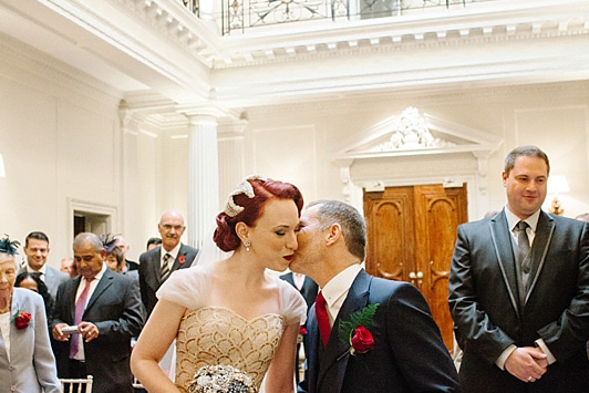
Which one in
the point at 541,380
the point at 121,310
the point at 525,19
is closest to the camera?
the point at 541,380

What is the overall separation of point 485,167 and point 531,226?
25.8ft

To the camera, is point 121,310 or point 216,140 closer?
point 121,310

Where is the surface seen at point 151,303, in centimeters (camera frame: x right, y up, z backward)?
(-122, -92, -555)

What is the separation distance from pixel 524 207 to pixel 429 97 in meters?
8.09

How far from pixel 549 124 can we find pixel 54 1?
7.52 m

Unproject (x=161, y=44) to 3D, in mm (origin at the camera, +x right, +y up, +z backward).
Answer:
(-1659, 1875, -8242)

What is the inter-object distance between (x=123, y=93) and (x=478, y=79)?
17.6 ft

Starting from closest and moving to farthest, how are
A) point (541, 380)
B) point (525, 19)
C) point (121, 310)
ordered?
point (541, 380) → point (121, 310) → point (525, 19)

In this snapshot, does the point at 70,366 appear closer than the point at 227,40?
Yes

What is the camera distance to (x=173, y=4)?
801 centimetres

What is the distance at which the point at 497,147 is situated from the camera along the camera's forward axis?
10568 millimetres

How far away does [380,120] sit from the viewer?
35.9 feet

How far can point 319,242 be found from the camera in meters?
2.04

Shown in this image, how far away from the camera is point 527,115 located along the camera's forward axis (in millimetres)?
10533

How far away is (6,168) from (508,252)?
264 inches

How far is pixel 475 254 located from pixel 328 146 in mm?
8158

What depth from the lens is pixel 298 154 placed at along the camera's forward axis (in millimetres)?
11195

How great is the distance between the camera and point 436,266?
1065 cm

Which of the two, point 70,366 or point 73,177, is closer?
point 70,366

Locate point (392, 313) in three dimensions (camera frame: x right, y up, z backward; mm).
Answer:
(279, -337, -1893)

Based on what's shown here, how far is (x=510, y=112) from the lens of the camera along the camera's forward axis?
417 inches

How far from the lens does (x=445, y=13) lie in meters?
8.92
